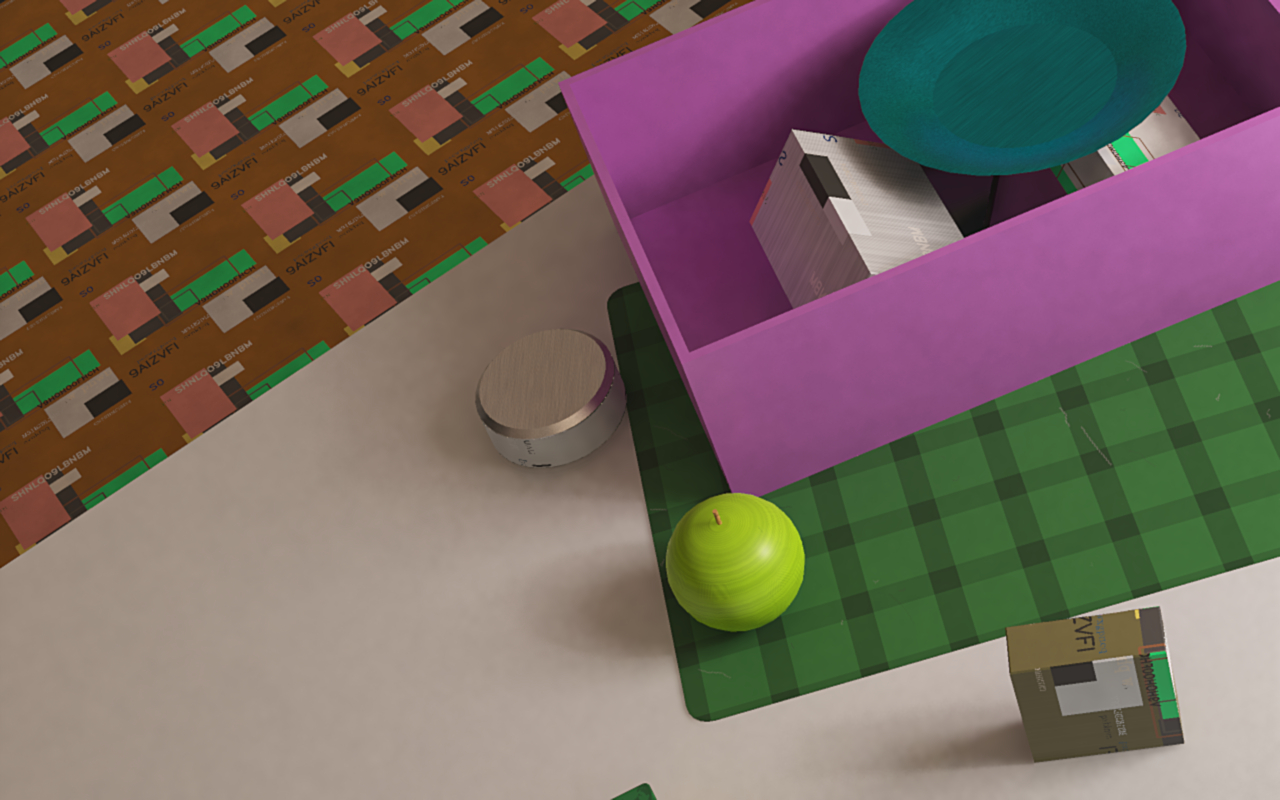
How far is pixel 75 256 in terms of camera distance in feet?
8.99

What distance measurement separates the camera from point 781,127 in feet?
4.89

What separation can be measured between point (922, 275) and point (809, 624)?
19.4cm

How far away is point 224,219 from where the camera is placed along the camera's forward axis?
271.0cm

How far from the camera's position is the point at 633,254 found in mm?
1310

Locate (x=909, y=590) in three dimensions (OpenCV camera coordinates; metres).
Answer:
(0.142, 0.101, 1.258)

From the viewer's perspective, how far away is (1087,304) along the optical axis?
1.30 meters

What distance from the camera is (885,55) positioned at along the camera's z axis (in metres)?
1.39

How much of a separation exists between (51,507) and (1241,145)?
1556mm

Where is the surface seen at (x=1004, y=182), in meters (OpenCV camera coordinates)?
(0.220, -0.131, 1.435)

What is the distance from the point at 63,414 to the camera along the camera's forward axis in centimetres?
256.6

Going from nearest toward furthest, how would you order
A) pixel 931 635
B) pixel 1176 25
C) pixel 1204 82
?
pixel 931 635
pixel 1176 25
pixel 1204 82

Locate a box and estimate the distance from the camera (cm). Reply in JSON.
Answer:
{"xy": [1095, 684], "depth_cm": 111.8}

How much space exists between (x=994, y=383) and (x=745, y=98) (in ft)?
0.86

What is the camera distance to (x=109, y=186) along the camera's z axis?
2810 millimetres

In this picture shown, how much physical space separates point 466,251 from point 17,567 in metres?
1.15

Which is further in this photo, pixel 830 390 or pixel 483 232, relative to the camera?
pixel 483 232

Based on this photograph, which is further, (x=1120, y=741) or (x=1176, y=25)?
(x=1176, y=25)
